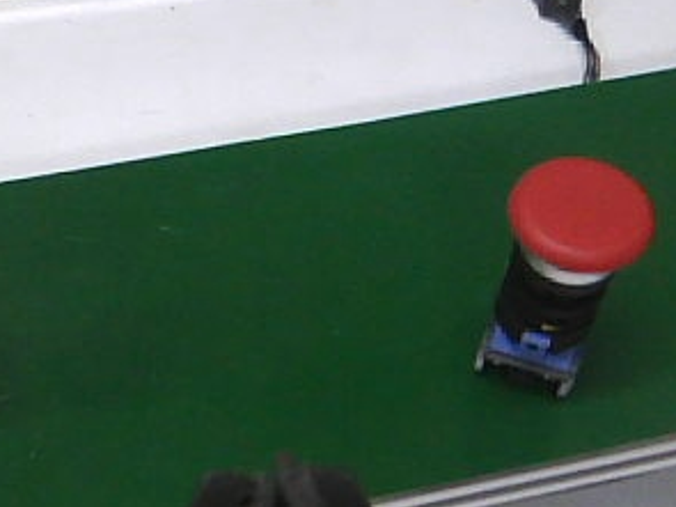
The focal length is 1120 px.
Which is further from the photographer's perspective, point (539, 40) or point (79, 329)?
point (539, 40)

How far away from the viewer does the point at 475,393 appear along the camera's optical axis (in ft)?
1.164

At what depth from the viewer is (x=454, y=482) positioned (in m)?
0.337

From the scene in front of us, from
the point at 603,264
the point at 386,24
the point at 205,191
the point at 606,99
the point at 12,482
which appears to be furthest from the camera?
the point at 386,24

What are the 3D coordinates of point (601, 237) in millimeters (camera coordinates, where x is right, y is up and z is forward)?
(66, 4, 288)

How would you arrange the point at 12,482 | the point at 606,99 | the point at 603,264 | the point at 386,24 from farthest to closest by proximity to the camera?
the point at 386,24 > the point at 606,99 > the point at 12,482 > the point at 603,264

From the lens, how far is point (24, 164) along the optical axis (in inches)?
19.15

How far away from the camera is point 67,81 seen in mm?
517

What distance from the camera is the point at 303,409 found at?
1.139ft

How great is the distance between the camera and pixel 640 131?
426mm

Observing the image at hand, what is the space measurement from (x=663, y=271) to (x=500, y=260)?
0.055 meters

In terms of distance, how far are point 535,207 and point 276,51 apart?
272 millimetres

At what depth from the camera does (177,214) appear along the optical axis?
388 millimetres

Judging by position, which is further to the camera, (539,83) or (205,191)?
(539,83)

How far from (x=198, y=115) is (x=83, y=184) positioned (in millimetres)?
128

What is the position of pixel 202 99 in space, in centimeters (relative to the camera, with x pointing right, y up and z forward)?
(-6.2, 7.1, 51.7)

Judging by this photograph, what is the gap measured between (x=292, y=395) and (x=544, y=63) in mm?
263

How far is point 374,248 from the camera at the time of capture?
0.386m

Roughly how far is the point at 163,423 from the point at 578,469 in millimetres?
128

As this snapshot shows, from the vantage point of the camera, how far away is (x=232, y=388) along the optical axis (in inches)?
13.77

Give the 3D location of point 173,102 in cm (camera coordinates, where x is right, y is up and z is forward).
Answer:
(-7.6, 7.0, 51.5)

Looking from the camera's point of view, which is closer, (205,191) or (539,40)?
(205,191)

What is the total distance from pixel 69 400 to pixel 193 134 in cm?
19.1
